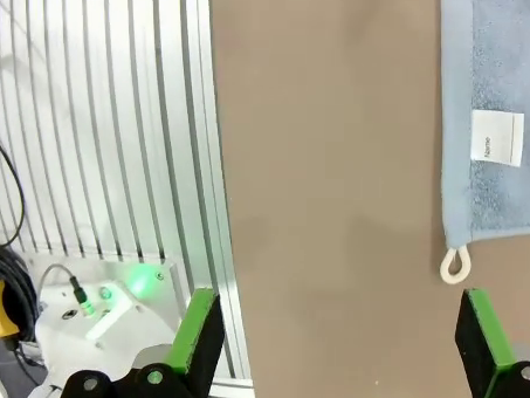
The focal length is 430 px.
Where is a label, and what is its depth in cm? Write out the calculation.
Pixel: (497, 138)
Endpoints: (495, 163), (498, 111)
Apparent size = √((498 − 495)² + (163 − 111)²) = 52 px
Physical size ≈ 3.1 cm
Distance = focal length × physical size / apparent size = 430 × 3.1 / 52 = 25.6 cm
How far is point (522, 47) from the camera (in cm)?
22.5
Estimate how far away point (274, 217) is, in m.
0.275
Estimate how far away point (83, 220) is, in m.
0.456
